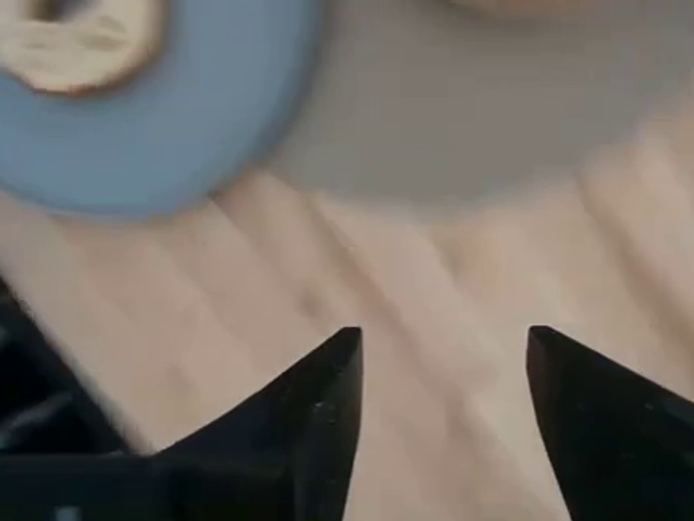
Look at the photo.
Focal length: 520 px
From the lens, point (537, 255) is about 11.9 inches away.
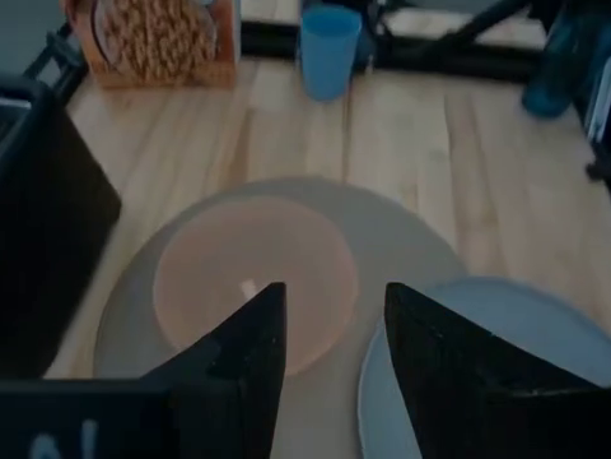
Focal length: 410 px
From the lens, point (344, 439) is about 13.6 inches away.
